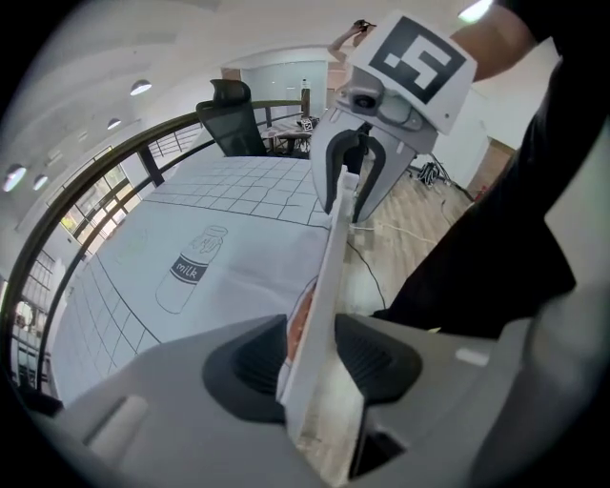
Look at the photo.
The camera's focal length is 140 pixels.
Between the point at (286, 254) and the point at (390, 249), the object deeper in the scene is the point at (390, 249).
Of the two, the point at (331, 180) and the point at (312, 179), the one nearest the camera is the point at (331, 180).
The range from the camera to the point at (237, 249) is 24.9 cm.
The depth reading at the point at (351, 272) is 105.6 cm.
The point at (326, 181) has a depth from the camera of 14.5 cm.
